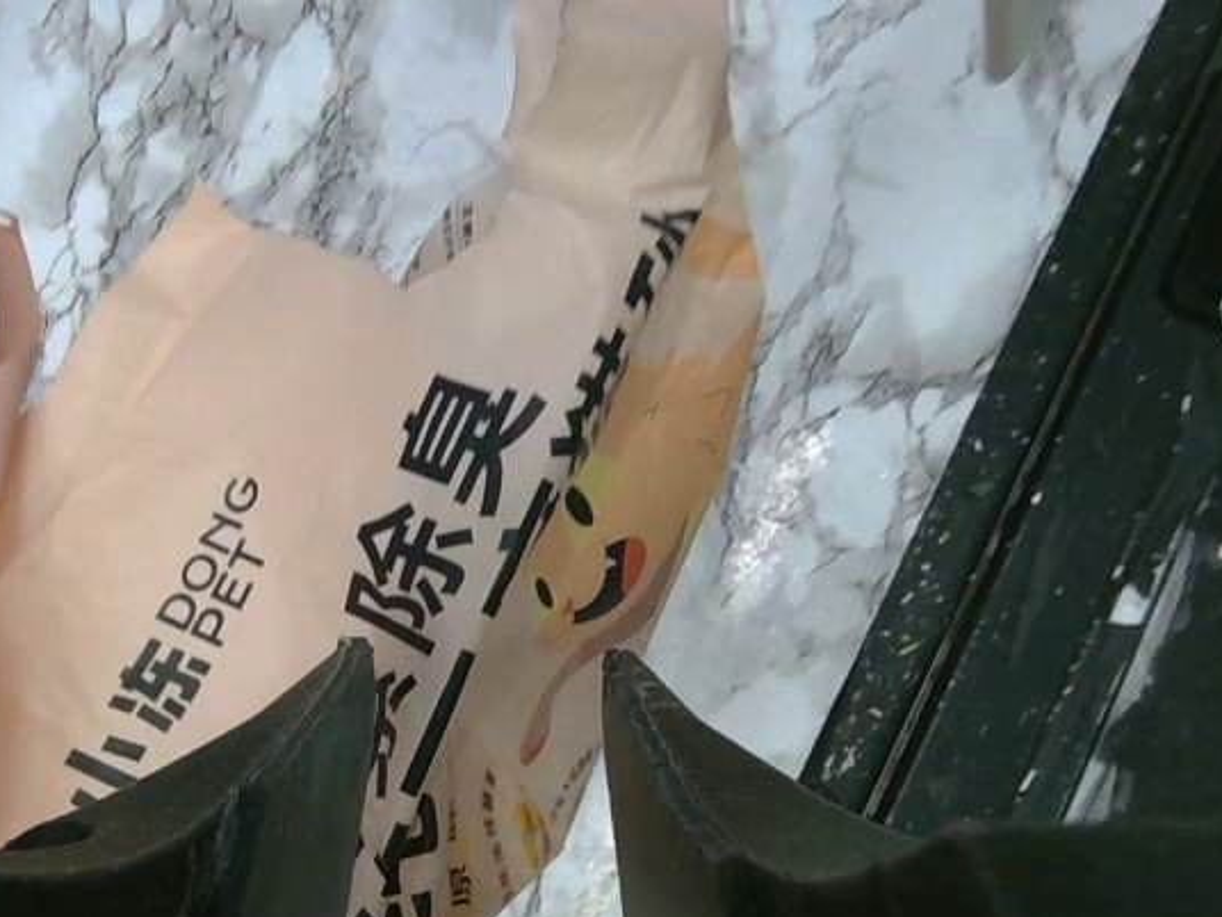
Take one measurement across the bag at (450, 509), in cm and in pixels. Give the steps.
Physical span ≈ 16.7 cm
Edges: (95, 314), (653, 620)
Apparent span = √((653 - 95)² + (620 - 314)²) = 636 px
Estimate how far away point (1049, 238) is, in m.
0.356
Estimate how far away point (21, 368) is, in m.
0.173
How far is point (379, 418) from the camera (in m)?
0.163
